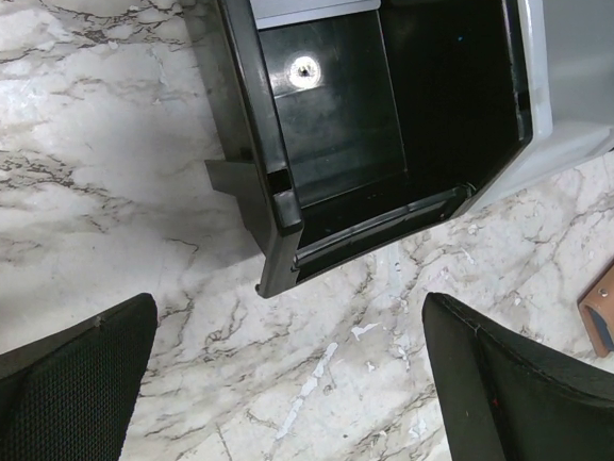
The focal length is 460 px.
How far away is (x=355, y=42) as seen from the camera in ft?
0.78

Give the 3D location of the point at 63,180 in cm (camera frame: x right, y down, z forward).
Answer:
(-10.1, -2.1, 19.3)

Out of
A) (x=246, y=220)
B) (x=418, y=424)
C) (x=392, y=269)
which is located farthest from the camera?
(x=418, y=424)

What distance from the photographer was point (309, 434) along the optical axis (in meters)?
0.27

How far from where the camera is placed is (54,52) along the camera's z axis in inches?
7.28

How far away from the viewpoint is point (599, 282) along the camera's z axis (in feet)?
1.17

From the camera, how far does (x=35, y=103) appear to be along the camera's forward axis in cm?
18.5

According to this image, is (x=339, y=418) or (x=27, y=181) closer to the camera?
(x=27, y=181)

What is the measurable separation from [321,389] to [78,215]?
0.16 metres

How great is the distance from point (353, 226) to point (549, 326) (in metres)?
0.24

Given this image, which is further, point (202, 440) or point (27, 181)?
point (202, 440)

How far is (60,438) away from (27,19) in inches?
6.38

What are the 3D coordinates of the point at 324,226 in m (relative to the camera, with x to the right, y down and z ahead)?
(0.008, -0.002, 0.204)

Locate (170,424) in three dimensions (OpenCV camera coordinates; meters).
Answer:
(-0.069, 0.098, 0.230)

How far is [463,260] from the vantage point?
297 mm

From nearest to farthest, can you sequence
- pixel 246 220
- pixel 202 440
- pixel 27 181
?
pixel 27 181, pixel 246 220, pixel 202 440

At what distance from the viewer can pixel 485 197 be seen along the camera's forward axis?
8.91 inches

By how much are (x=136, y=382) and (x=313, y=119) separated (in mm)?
153

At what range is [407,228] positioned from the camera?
212 mm

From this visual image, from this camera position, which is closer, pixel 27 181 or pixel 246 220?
pixel 27 181

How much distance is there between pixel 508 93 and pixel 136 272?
0.584ft

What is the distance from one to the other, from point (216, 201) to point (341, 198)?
0.06 metres

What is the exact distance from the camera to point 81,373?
0.10m
